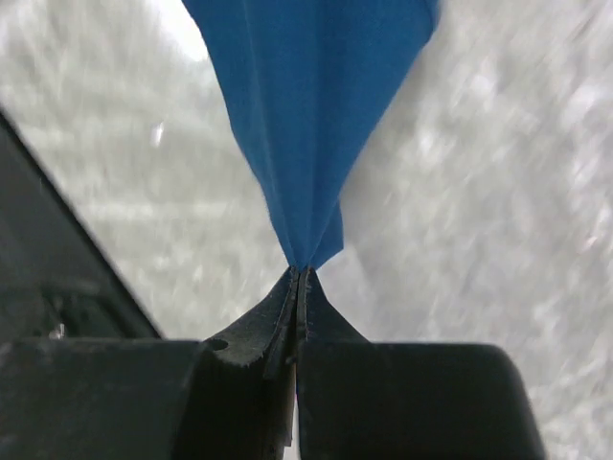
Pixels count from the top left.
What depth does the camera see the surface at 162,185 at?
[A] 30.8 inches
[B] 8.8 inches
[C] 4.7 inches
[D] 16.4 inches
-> B
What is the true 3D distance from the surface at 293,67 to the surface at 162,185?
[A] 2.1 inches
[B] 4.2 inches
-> B
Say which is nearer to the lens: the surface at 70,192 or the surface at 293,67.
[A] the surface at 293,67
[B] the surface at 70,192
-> A
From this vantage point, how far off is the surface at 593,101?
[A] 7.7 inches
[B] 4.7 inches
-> A
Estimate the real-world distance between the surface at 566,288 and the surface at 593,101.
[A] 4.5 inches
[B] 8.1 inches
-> A
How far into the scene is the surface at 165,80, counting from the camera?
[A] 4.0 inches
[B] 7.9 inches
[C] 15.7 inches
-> B
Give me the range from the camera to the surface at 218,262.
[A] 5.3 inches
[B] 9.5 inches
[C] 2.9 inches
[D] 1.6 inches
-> B
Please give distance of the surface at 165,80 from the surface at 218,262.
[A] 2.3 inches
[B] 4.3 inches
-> B
